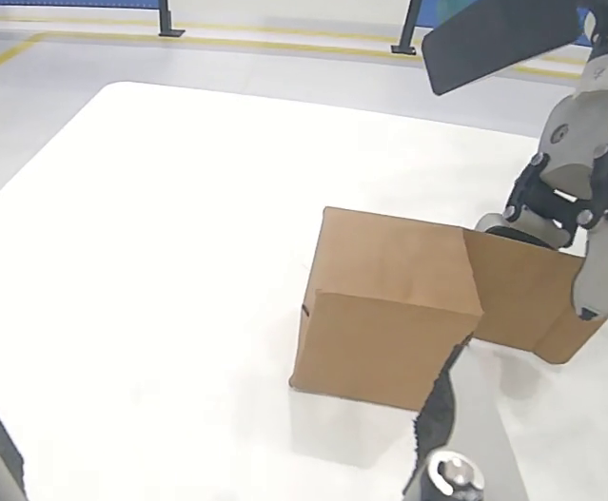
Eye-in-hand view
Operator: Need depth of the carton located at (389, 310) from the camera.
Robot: 23.7 cm
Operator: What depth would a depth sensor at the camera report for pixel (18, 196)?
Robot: 39.0 cm
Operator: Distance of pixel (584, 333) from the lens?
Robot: 31.7 cm
